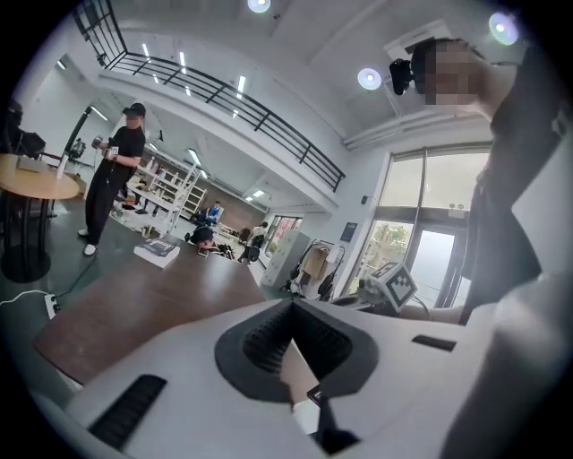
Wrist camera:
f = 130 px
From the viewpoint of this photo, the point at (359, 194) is 289.5cm away.
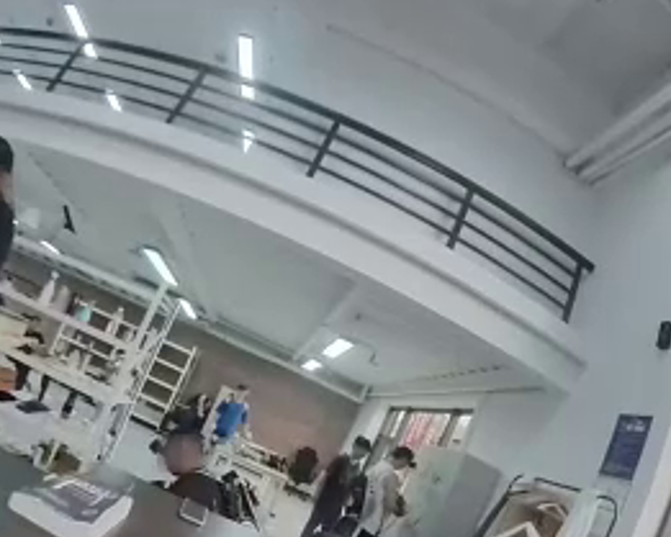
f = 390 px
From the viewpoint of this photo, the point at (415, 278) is 288.6cm away.
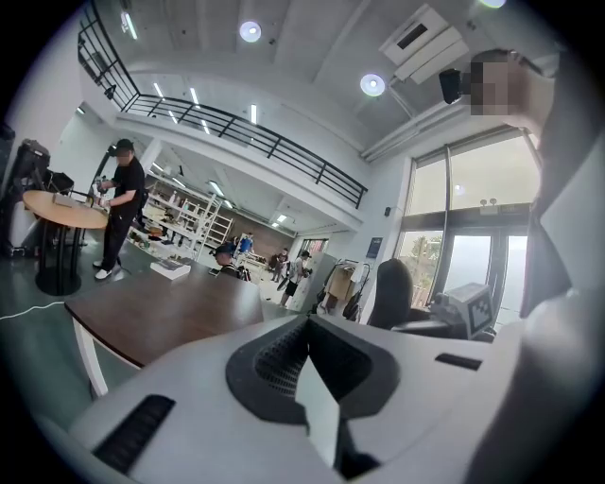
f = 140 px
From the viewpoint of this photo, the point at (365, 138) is 326.6cm away.
